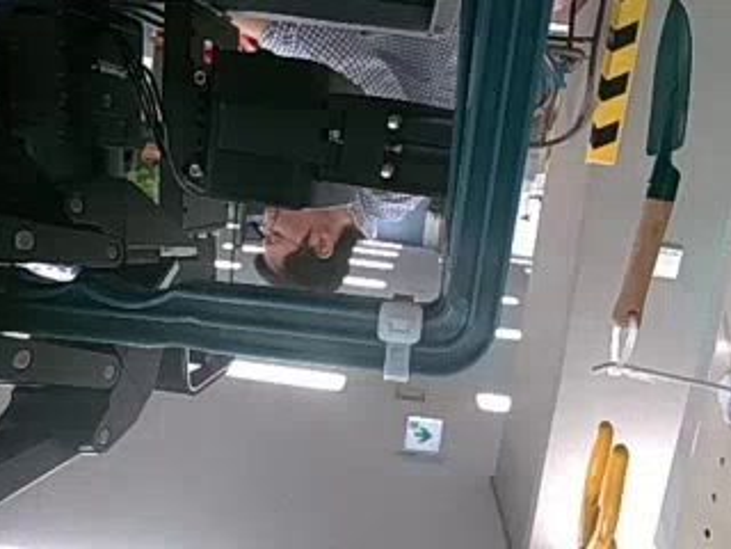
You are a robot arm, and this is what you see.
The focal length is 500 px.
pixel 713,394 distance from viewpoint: 355 mm
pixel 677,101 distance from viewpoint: 286 mm
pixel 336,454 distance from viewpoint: 3230 mm
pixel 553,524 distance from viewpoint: 2236 mm
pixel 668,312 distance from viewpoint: 1991 mm
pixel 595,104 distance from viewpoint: 2019 mm
